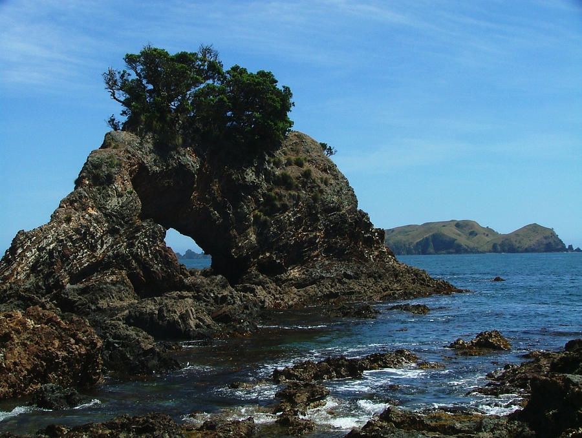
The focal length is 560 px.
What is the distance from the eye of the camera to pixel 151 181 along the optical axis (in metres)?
47.4

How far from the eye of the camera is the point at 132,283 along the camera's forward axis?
42.3m

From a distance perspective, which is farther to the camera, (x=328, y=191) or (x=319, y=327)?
(x=328, y=191)

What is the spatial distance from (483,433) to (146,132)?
40059 mm

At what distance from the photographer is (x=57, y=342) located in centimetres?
2056

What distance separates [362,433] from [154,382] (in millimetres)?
10628

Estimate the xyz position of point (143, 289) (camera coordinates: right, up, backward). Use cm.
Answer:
(-1130, -544, -4331)

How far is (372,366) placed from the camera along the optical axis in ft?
77.4

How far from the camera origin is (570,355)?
1711cm

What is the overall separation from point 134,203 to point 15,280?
1138 centimetres

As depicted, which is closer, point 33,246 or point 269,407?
point 269,407

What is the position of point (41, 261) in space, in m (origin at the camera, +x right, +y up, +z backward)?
(-16.08, -2.72, -36.28)

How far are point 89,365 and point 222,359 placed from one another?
22.3 feet

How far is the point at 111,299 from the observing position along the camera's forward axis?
1480 inches

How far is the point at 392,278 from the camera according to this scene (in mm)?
59125

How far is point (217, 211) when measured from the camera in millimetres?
52250

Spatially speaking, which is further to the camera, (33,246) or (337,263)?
(337,263)

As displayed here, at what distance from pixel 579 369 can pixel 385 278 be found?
41906 millimetres

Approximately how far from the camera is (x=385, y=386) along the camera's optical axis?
20422 mm

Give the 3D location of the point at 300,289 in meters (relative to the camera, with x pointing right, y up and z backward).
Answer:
(0.89, -6.66, -53.53)

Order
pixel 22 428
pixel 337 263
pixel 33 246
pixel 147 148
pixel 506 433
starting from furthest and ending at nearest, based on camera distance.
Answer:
pixel 337 263 > pixel 147 148 > pixel 33 246 > pixel 22 428 > pixel 506 433

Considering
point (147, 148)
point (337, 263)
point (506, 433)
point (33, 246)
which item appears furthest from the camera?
point (337, 263)

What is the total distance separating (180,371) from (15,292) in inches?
549
